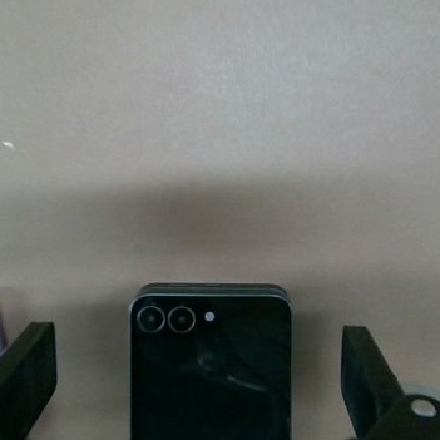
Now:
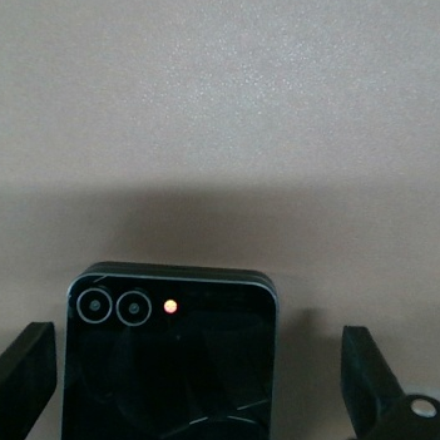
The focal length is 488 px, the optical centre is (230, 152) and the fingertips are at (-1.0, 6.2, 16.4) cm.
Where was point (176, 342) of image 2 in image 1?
[215, 343]
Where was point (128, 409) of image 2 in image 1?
[181, 398]
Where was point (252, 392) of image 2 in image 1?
[276, 380]
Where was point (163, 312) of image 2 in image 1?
[204, 321]
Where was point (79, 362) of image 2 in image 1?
[141, 364]
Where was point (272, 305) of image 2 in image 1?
[288, 311]
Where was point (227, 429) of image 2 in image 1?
[256, 415]
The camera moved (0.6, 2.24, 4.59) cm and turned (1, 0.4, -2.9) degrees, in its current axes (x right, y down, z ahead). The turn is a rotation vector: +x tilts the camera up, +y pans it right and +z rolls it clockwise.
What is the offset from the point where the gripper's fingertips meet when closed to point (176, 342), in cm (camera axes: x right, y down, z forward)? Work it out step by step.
In image 1: (215, 343)
Lens distortion: small
Without the rotation = (215, 343) rotated by (-1, -0.4, 2.9) degrees = (202, 352)
Shift in x = 202 − 176 = 26 px
Pixels from centre = 202 − 230 = -28 px
Depth = (focal length × move right − pixels from centre × move ahead) ÷ shift = (488 × 0.6 − (-28) × 4.59) ÷ 26 = (292.8 − (-128.52)) ÷ 26 = 421.32 ÷ 26 = 16.2 cm
Right of the camera = (x − centre x) × depth ÷ focal length = (176 − 230) × 16.2 ÷ 488 = -1.8 cm
Down from the camera = (y − centre y) × depth ÷ focal length = (342 − 152) × 16.2 ÷ 488 = 6.3 cm
From the fingertips = (right, down, depth) − fingertips = (-1.8, 6.3, 16.2) − (-1.0, 6.2, 16.4) = (-0.8, 0.1, -0.2) cm
Between the fingers? yes
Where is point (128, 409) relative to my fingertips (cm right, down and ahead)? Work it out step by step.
In image 1: (181, 398)
Lens distortion: small
Without the rotation = (181, 398) rotated by (-1, -0.4, 2.9) degrees = (164, 406)
Shift in x = 164 − 128 = 36 px
Pixels from centre = 164 − 230 = -66 px
Depth = (focal length × move right − pixels from centre × move ahead) ÷ shift = (488 × 0.6 − (-66) × 4.59) ÷ 36 = (292.8 − (-302.94)) ÷ 36 = 595.74 ÷ 36 = 16.5 cm
Right of the camera = (x − centre x) × depth ÷ focal length = (128 − 230) × 16.5 ÷ 488 = -3.4 cm
Down from the camera = (y − centre y) × depth ÷ focal length = (409 − 152) × 16.5 ÷ 488 = 8.7 cm
From the fingertips = (right, down, depth) − fingertips = (-3.4, 8.7, 16.5) − (-1.0, 6.2, 16.4) = (-2.4, 2.5, 0.1) cm
Between the fingers? no
